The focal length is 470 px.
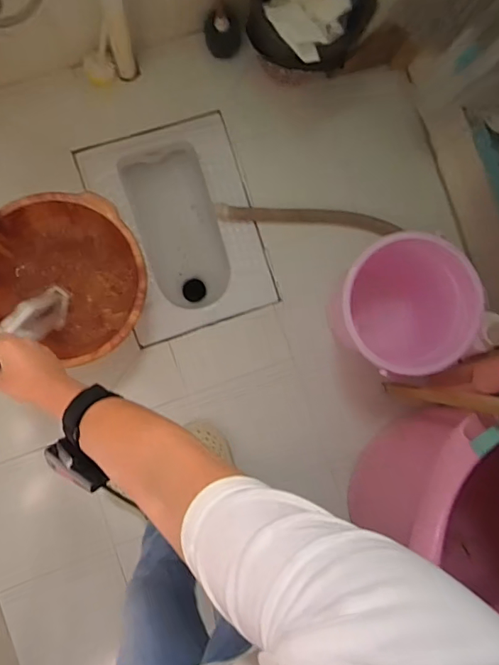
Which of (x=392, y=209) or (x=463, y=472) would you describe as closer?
(x=463, y=472)

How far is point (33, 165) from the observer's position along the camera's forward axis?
133.4 cm

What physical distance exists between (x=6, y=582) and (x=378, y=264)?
136.8 centimetres

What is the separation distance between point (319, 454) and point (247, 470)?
0.712ft

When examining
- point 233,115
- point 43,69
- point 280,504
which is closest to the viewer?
point 280,504

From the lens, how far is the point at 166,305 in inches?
50.41

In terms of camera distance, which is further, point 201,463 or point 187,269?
point 187,269

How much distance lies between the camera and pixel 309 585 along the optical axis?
0.24 m

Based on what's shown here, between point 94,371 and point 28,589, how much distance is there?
23.86 inches

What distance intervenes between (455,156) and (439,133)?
7.9 centimetres

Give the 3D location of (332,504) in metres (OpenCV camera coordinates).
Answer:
(0.234, 0.487, 1.356)

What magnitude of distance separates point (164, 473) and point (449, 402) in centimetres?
79.9

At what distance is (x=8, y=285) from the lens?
107.8cm

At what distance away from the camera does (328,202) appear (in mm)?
1535

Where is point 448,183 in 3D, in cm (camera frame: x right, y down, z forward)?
(56.3, -42.3, 136.1)

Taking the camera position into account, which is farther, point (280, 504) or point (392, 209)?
point (392, 209)

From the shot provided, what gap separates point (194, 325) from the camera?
52.11 inches

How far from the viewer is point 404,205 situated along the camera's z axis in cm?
150.4

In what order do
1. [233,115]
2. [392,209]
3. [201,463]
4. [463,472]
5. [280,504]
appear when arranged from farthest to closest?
[392,209], [233,115], [463,472], [201,463], [280,504]

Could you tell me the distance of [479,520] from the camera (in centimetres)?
137.5

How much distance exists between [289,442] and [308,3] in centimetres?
114.0

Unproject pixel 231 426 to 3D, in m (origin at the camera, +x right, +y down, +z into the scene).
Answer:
(-0.054, 0.277, 1.389)

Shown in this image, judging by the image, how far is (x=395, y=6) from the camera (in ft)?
3.82
